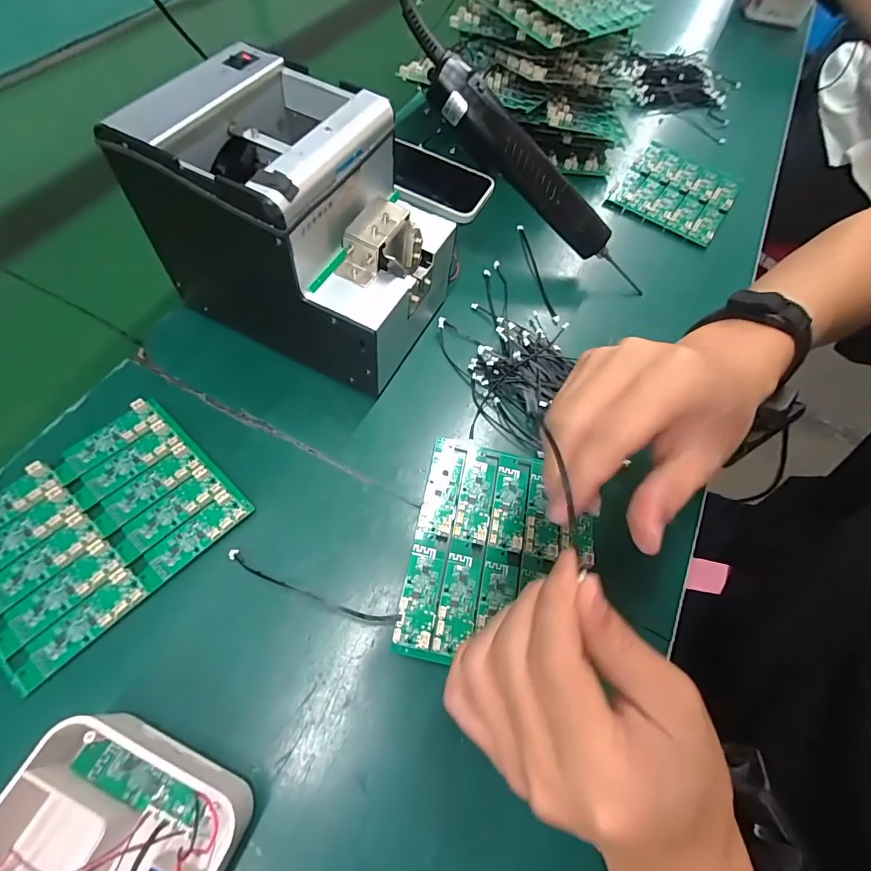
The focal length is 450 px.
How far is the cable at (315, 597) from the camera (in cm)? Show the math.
Endpoints: (228, 557), (394, 625)
True size ≈ 11.3 cm
Size in the image = √((394 - 228)² + (625 - 557)²) = 179 px
Distance from the camera = focal length · true size / size in the image = 450 · 11.3 / 179 = 28.4 cm
